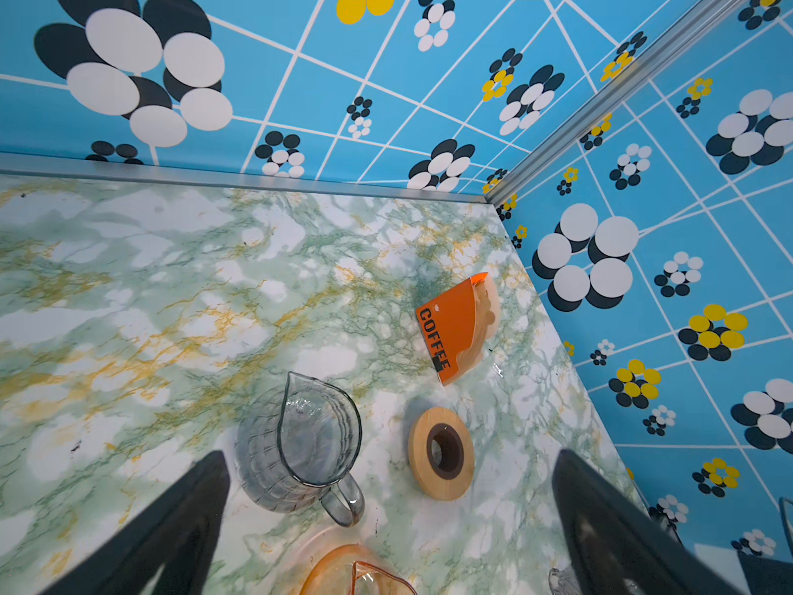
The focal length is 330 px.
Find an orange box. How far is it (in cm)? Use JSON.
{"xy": [459, 319], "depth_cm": 46.8}
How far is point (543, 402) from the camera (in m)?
0.610
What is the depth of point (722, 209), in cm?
57.1
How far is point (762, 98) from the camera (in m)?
0.528
